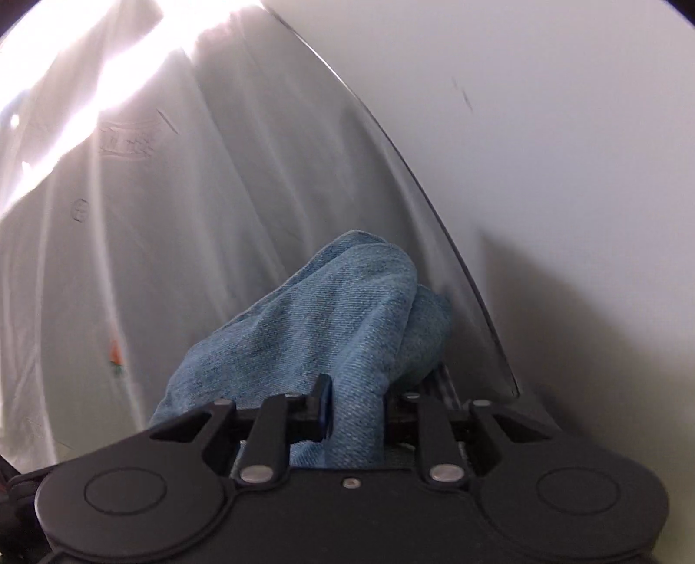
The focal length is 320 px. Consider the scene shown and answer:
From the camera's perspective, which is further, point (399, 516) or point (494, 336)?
point (494, 336)

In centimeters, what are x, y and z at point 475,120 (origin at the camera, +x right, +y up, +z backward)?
(7.2, 10.8, -16.1)

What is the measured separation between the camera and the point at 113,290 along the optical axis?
0.908ft

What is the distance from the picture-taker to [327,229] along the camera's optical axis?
280 millimetres

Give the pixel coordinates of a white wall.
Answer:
(565, 151)

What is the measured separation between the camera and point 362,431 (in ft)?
0.33

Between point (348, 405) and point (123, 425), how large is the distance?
35.6 centimetres

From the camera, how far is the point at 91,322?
28.6 centimetres

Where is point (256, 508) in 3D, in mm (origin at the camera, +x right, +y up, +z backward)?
(-17, -36, -46)

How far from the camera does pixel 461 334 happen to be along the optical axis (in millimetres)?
291

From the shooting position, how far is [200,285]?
28.9 cm

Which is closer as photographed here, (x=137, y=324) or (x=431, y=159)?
(x=431, y=159)

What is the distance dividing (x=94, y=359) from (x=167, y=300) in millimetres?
135

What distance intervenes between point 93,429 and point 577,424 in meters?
0.54

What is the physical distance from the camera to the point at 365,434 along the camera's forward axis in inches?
3.96

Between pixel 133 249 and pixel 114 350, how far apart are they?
11.4 centimetres

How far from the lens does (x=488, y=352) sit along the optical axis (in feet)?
0.93

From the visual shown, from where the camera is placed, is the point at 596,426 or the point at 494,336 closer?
the point at 596,426
